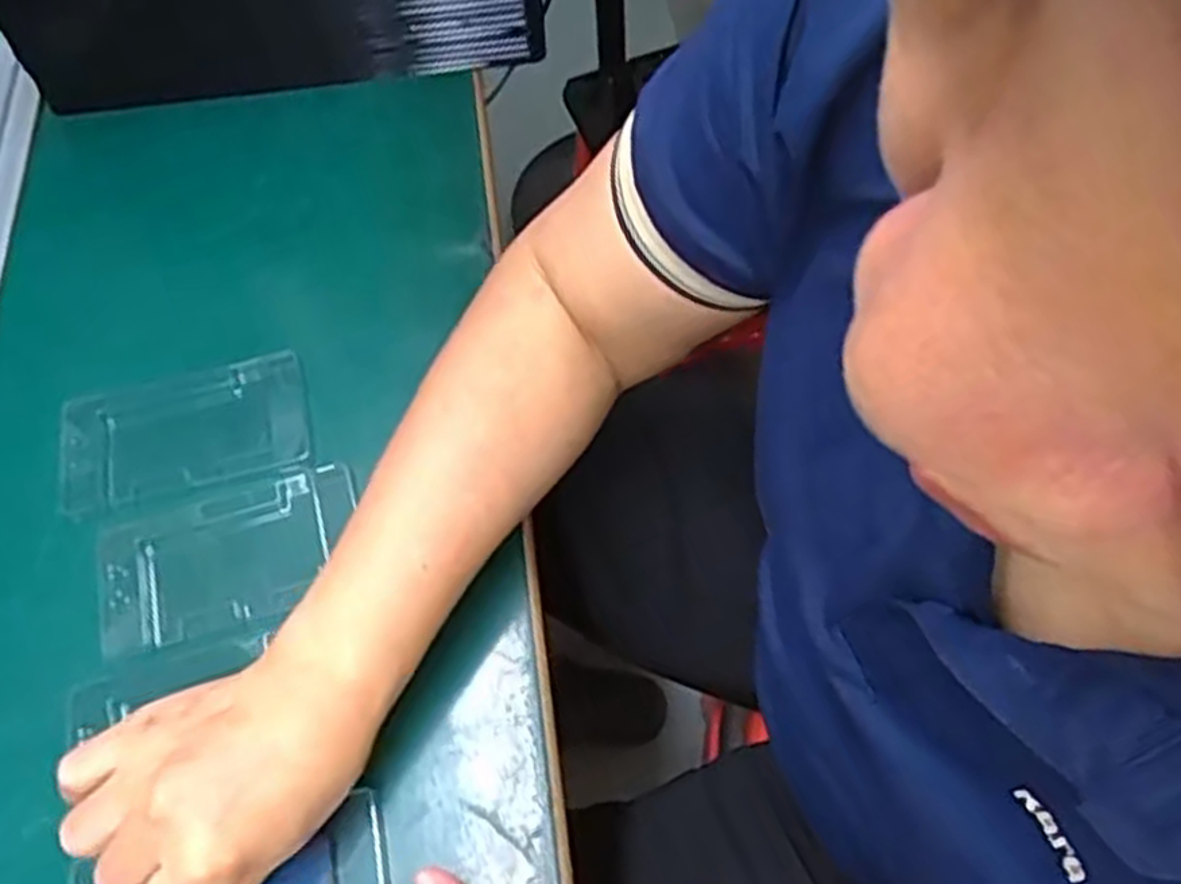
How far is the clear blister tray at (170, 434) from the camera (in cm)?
51.4
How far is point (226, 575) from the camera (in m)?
0.473
